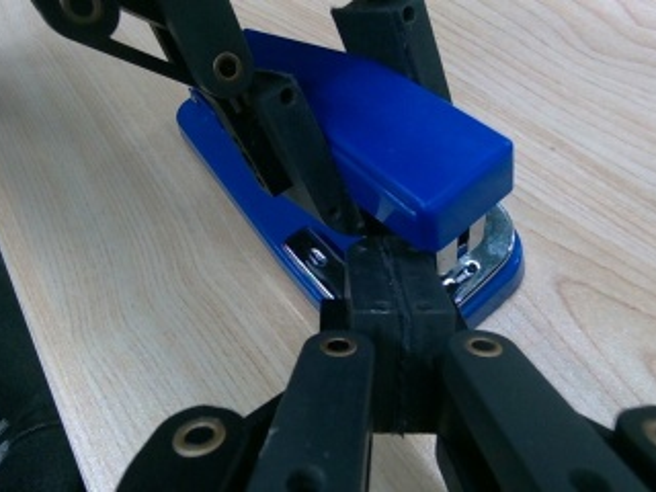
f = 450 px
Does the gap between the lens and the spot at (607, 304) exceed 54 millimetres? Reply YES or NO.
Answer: YES
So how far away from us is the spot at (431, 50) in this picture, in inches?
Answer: about 3.8 inches
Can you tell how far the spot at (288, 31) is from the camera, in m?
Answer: about 0.209 metres
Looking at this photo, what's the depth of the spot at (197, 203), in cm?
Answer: about 16.1 centimetres
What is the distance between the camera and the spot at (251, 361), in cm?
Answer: about 12.6 centimetres
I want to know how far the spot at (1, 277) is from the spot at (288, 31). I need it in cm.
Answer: about 19.8 centimetres
